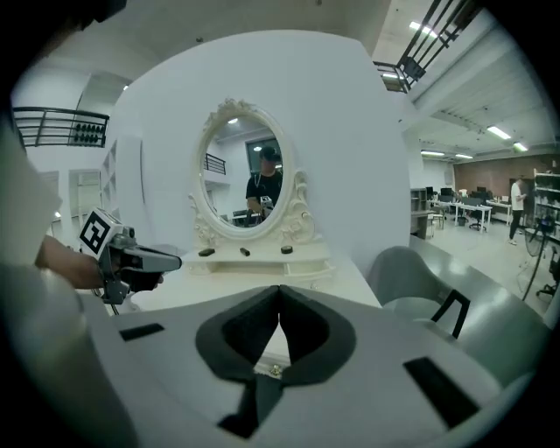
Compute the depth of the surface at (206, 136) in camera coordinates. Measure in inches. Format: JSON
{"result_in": 22.2}
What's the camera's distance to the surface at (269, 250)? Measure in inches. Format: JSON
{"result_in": 22.2}
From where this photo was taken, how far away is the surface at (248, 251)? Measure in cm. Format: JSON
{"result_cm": 54.6}
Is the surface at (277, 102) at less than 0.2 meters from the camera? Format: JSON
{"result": false}
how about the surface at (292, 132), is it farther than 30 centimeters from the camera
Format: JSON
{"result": true}
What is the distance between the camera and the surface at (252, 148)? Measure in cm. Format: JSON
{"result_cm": 57.2}
